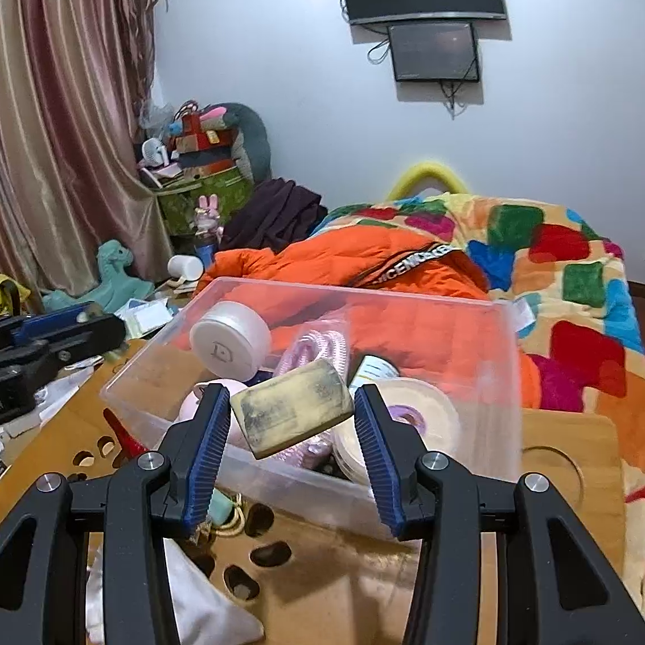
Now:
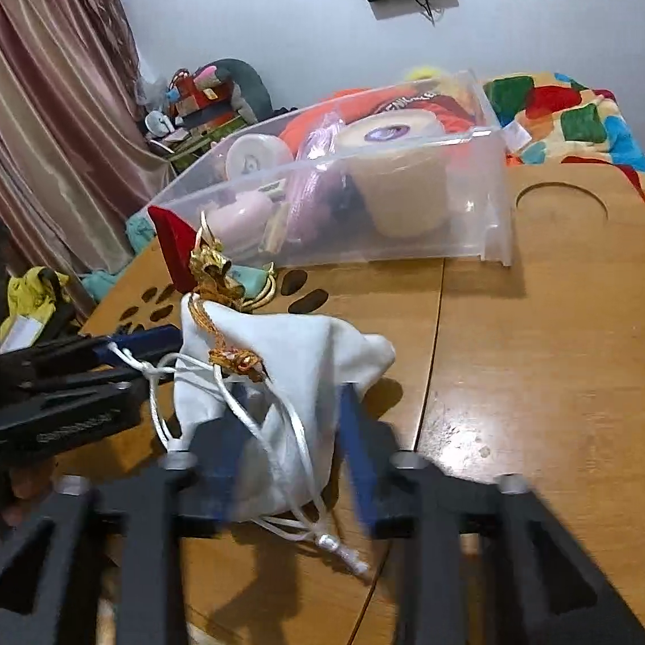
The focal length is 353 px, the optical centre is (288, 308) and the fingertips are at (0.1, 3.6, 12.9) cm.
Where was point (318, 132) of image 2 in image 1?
[316, 338]
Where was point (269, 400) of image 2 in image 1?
out of view
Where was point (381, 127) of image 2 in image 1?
[393, 407]
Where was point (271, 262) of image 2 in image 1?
[239, 493]
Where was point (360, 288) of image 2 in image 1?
[322, 557]
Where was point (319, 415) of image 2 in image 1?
out of view
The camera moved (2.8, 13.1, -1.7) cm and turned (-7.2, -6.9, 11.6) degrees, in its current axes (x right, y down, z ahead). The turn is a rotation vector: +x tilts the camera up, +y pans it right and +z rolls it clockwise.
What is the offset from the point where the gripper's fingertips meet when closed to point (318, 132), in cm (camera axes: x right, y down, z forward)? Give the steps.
In image 1: (316, 338)
Lens distortion: too large to triangulate
Estimated depth ≈ 26.2 cm
Right of the camera ≈ 2.4 cm
Down from the camera ≈ -14.3 cm
Offset = (right, down, depth) - fingertips = (2.4, -14.3, 26.2) - (0.1, 3.6, 12.9) = (2.3, -17.9, 13.3) cm
Is that point where the fingertips would close? no
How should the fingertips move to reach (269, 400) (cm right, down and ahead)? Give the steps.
In image 1: out of view, so can't triangulate
Estimated depth ≈ 11.8 cm
Right of the camera = (x - centre x) × depth / focal length = (269 - 288) × 11.8 / 353 = -0.6 cm
Down from the camera = (y - centre y) × depth / focal length = (400 - 308) × 11.8 / 353 = 3.1 cm
Offset = (right, down, depth) - fingertips = (-0.6, 3.1, 11.8) - (0.1, 3.6, 12.9) = (-0.7, -0.5, -1.1) cm
Is that point where the fingertips would close? yes
